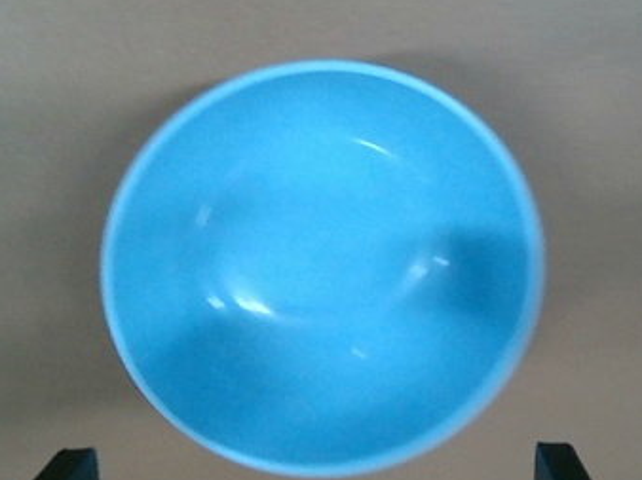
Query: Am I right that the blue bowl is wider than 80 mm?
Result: Yep.
